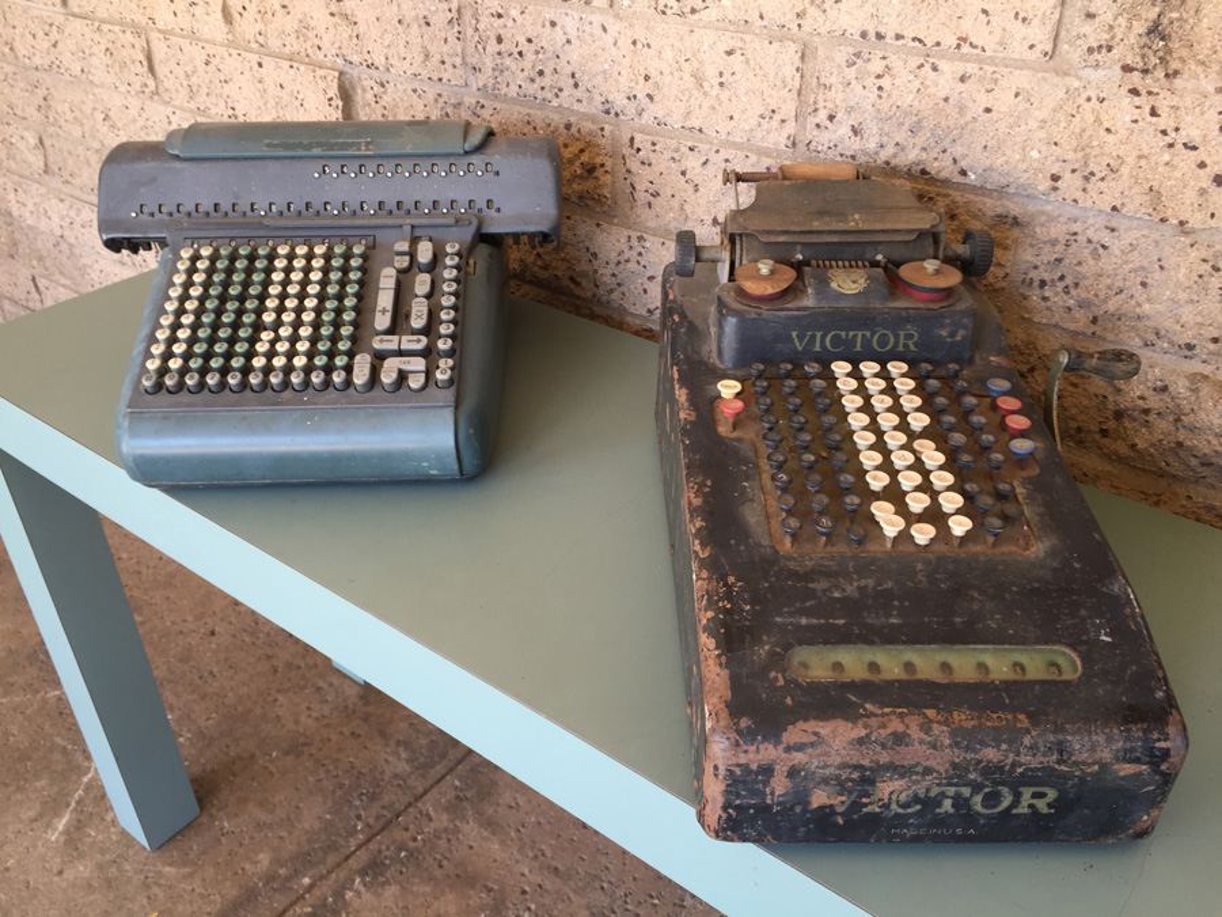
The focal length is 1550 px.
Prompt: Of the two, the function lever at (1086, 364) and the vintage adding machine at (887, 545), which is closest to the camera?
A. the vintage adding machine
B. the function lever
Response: A.

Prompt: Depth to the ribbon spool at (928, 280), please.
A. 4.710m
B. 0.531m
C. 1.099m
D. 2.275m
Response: C.

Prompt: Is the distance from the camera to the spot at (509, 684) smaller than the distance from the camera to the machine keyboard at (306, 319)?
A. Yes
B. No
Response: A.

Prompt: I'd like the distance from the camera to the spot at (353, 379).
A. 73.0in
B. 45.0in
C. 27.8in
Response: B.

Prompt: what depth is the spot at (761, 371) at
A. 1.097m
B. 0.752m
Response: A.

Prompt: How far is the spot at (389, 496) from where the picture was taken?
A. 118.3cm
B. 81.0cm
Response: A.

